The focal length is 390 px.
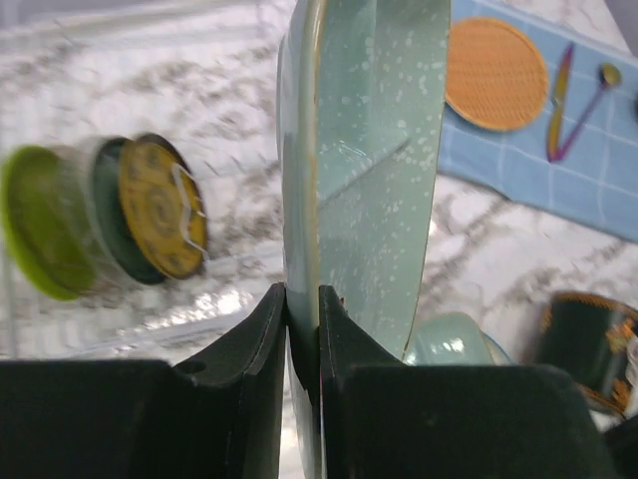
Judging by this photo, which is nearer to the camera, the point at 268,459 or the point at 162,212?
the point at 268,459

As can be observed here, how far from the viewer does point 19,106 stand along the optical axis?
464 mm

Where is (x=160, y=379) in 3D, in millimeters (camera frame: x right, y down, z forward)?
(-16, 13, 39)

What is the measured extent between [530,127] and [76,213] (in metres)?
0.584

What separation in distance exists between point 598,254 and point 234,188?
513 millimetres

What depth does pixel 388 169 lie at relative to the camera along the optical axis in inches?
8.08

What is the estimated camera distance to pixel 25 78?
471mm

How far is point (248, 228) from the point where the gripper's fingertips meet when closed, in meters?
0.343

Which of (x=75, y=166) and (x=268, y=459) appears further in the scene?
(x=75, y=166)

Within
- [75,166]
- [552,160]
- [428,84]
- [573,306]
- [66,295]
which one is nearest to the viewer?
[428,84]

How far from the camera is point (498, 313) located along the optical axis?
510 millimetres

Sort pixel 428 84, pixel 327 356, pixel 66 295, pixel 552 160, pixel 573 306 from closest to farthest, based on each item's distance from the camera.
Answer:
pixel 327 356 → pixel 428 84 → pixel 66 295 → pixel 573 306 → pixel 552 160

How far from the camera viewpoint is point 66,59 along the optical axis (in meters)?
0.483

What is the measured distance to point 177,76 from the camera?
50.2cm

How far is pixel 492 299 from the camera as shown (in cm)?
51.2

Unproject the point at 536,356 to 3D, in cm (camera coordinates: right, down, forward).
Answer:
(25.5, 13.3, 45.8)

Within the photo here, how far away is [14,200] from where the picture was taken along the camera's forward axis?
0.307 meters

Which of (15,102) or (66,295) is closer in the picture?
(66,295)

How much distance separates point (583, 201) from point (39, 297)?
71.3 centimetres

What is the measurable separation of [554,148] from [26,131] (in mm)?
701

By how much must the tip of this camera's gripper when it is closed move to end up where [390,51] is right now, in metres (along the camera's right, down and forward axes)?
(0.038, -0.107, 0.029)

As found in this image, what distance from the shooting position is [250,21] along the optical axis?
533mm

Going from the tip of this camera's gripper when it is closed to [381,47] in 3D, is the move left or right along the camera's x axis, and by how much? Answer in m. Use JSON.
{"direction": "right", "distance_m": 0.033}

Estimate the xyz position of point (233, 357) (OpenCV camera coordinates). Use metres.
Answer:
(-0.018, 0.023, 0.079)

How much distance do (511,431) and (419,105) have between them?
0.190 meters

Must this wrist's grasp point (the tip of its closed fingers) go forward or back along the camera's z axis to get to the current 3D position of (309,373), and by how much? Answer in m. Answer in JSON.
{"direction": "back", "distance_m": 0.032}

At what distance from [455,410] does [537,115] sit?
0.632m
